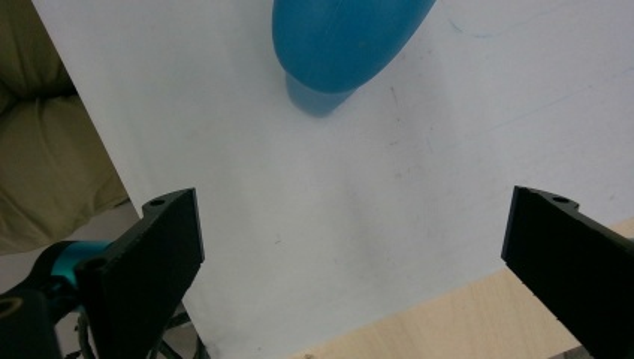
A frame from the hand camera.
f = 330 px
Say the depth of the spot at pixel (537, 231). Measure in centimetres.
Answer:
approximately 8.4 centimetres
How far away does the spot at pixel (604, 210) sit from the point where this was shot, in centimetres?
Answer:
approximately 28.8 centimetres
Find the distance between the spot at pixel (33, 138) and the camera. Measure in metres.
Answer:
approximately 0.377 metres
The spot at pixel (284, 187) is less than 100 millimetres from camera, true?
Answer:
nope
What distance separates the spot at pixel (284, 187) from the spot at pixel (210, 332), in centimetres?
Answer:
approximately 14.9 centimetres
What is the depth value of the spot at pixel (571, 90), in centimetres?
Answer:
approximately 27.2 centimetres
